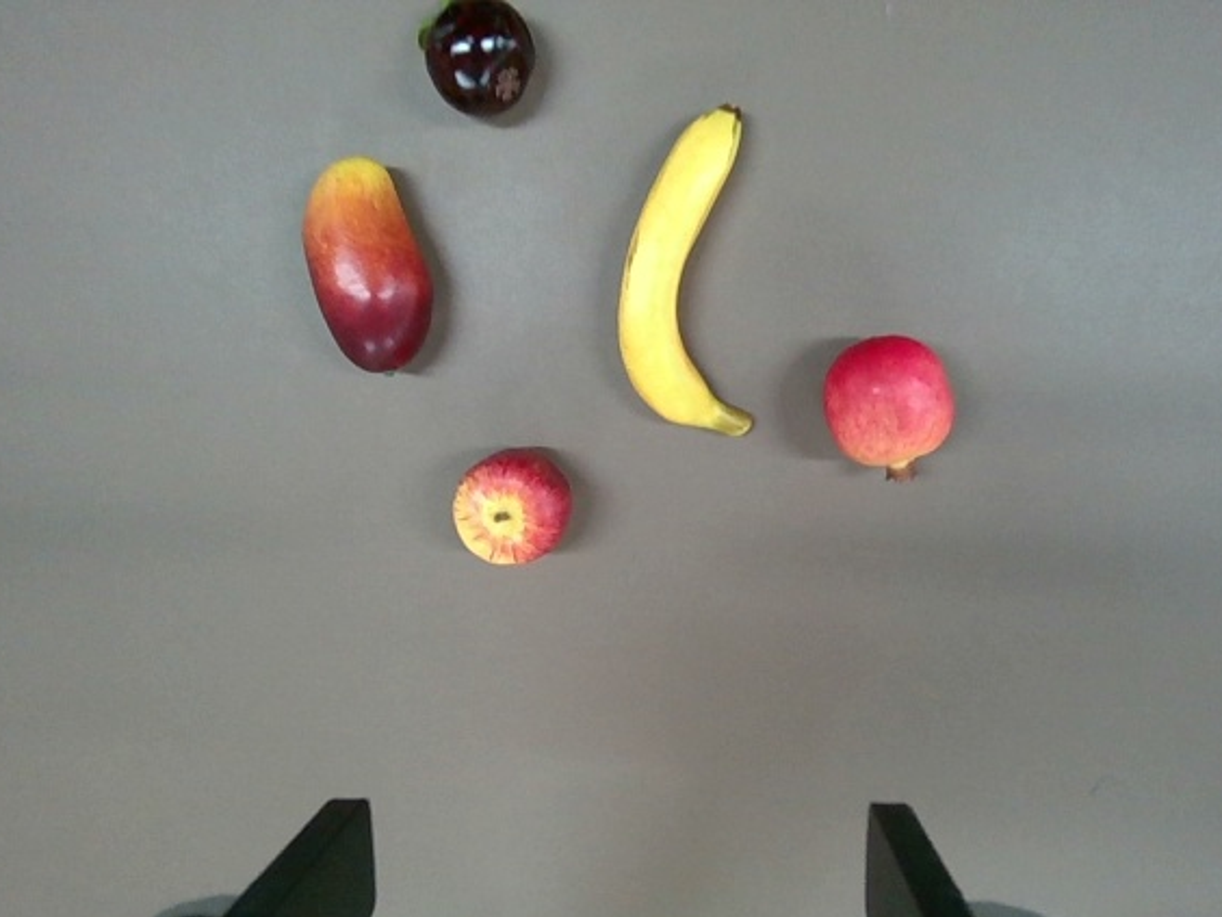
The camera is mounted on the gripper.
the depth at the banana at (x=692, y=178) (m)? 0.478
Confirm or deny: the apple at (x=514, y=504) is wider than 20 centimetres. Nope
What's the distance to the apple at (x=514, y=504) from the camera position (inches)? 19.6
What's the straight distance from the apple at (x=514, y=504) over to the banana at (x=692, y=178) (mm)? 214
